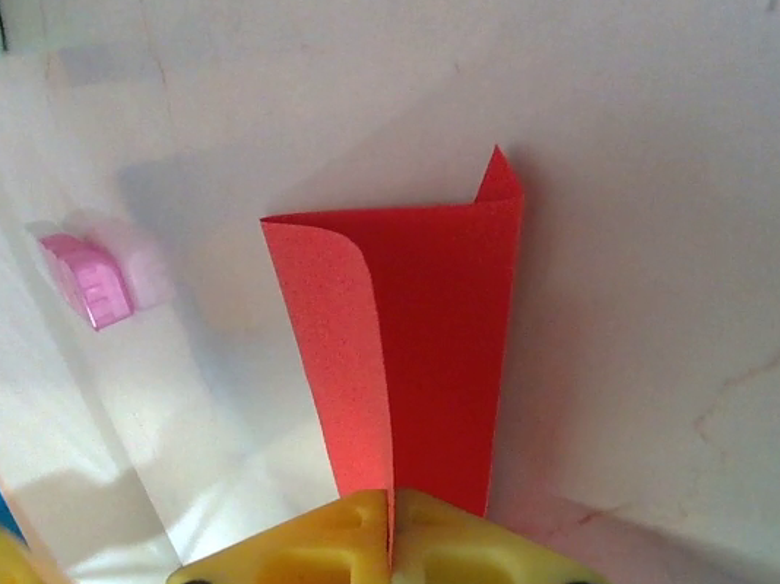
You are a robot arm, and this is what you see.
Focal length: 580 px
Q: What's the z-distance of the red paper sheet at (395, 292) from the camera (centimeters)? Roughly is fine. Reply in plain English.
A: Depth: 8 cm.
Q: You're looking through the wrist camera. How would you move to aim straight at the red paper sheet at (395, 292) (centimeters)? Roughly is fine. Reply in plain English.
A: Roughly 0 cm to the right and 4 cm up.
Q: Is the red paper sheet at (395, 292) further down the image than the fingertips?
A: No.
